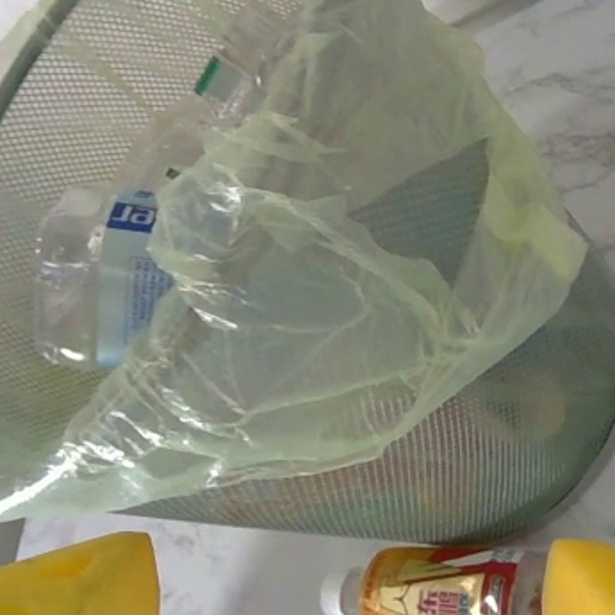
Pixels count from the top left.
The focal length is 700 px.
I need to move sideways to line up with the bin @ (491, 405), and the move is 5.5 cm to the right.
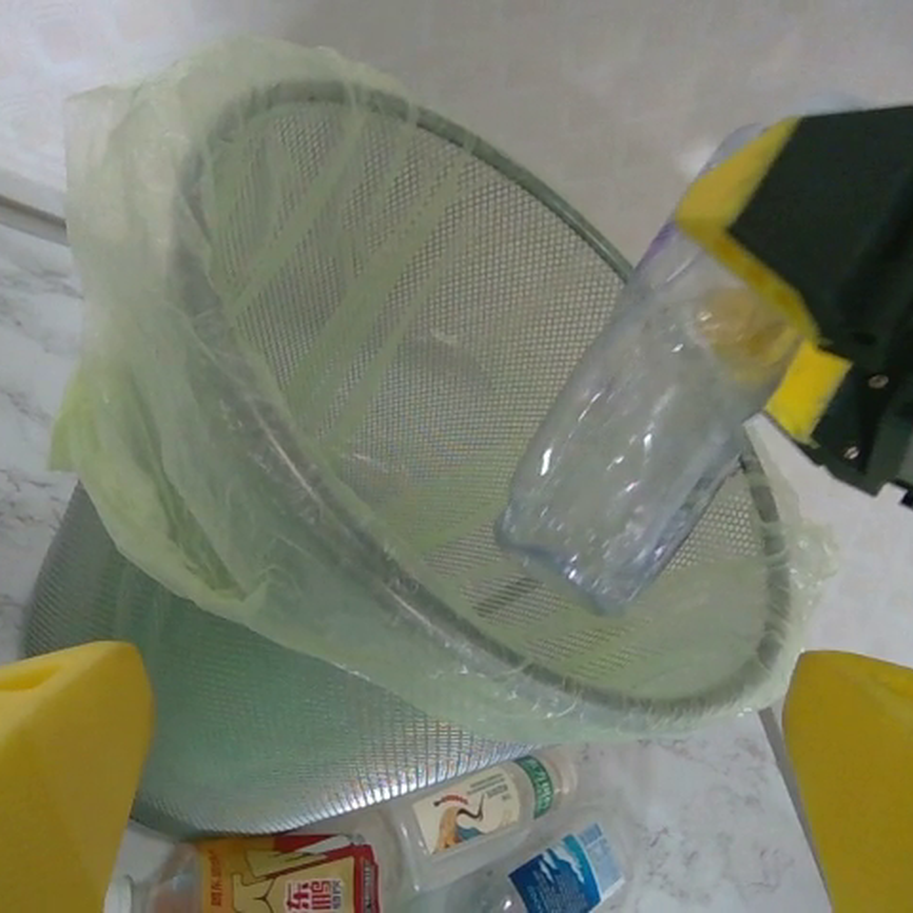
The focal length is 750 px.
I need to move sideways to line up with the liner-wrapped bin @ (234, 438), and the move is 5.1 cm to the left.
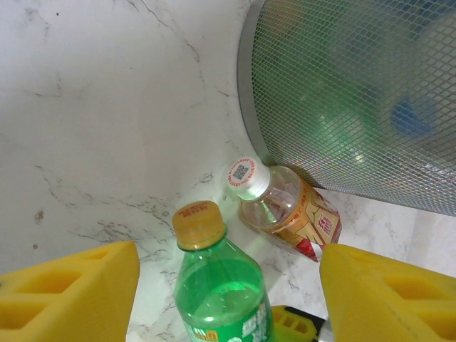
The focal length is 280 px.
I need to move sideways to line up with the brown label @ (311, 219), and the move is 6.6 cm to the right.
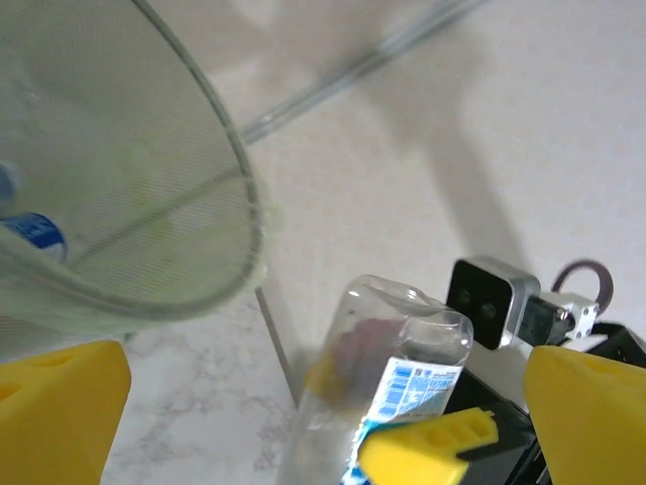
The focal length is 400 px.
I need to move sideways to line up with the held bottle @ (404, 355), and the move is 3.3 cm to the right.
